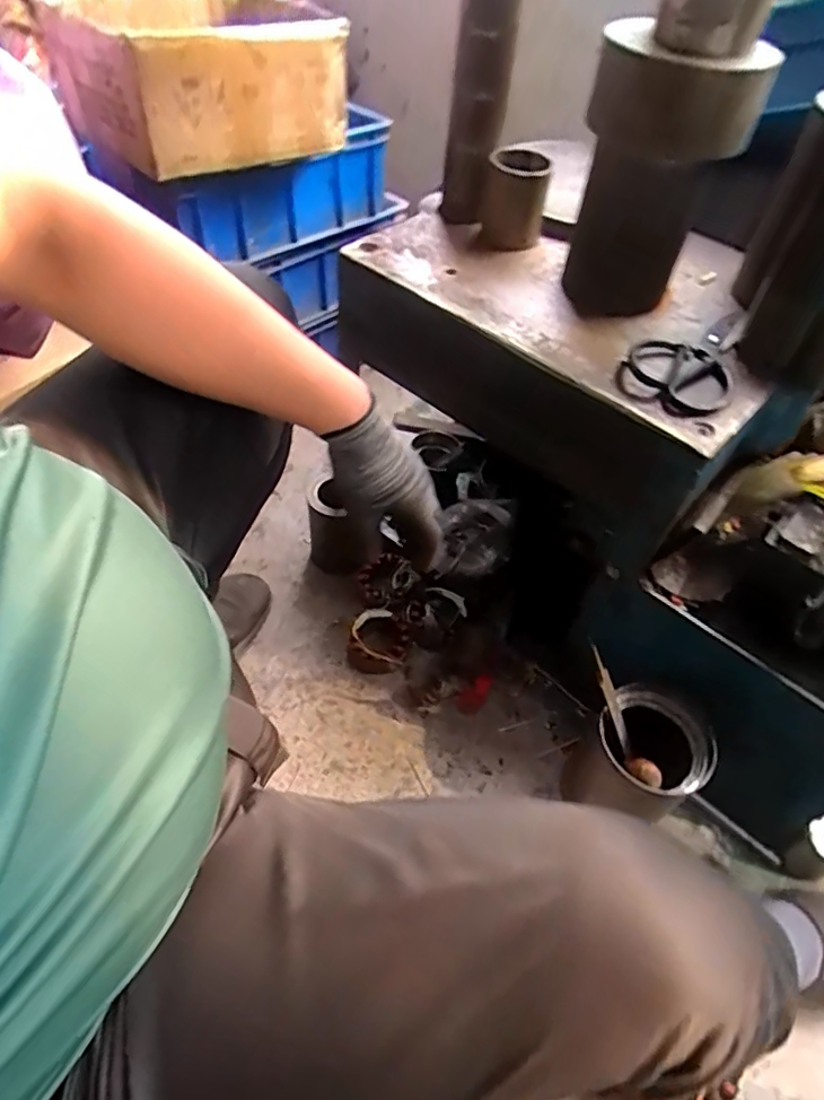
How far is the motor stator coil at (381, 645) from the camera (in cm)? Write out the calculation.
Endpoints: (376, 608), (376, 675)
Real span: about 9.1 cm
Apparent span = 675 - 608 = 67 px
Focal length: about 660 px
Depth = focal length * real span / apparent span = 660 * 9.1 / 67 = 89.6 cm
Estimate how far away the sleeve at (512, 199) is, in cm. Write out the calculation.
Endpoints: (522, 147), (504, 251)
Real span: about 12.0 cm
Apparent span = sqrt((522 - 504)^2 + (251 - 147)^2) = 106 px
Depth = focal length * real span / apparent span = 660 * 12.0 / 106 = 74.7 cm
